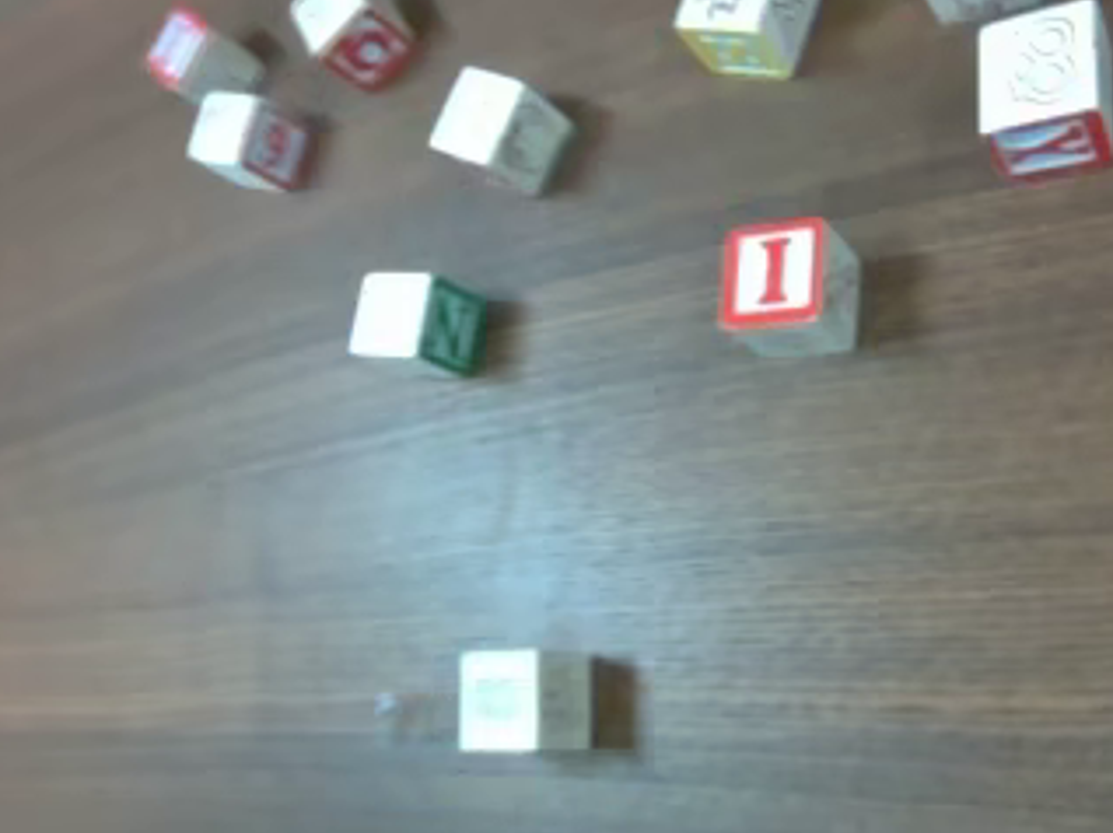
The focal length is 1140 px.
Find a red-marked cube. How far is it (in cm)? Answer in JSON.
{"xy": [789, 260], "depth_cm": 31.5}
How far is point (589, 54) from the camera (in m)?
0.403
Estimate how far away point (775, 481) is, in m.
0.340
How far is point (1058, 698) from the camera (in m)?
0.291
